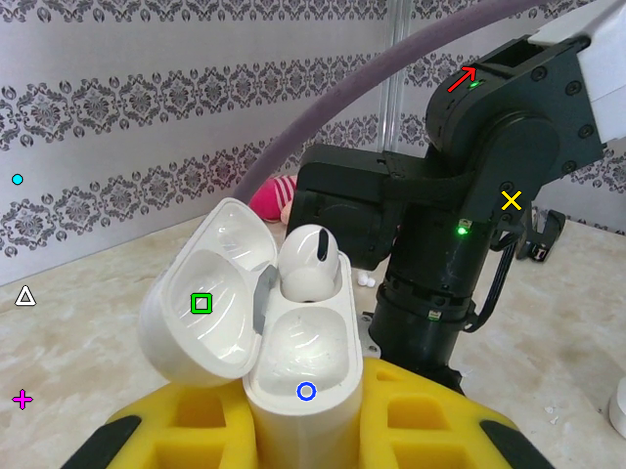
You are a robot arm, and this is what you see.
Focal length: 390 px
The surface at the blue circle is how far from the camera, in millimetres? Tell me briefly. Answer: That's 68 mm.
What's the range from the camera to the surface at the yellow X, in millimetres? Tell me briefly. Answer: Close to 187 mm.
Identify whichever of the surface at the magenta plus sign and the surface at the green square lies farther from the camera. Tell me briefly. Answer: It's the surface at the magenta plus sign.
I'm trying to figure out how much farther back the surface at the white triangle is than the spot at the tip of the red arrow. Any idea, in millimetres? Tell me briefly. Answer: 266 mm farther.
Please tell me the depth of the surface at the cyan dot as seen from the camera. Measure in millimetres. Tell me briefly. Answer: Around 476 mm.
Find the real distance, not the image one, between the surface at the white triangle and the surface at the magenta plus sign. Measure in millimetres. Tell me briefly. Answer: Roughly 181 mm in a straight line.
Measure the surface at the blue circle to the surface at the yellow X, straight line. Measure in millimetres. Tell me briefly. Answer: approx 163 mm
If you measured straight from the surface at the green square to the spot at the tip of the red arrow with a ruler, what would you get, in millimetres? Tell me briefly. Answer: Close to 214 mm.
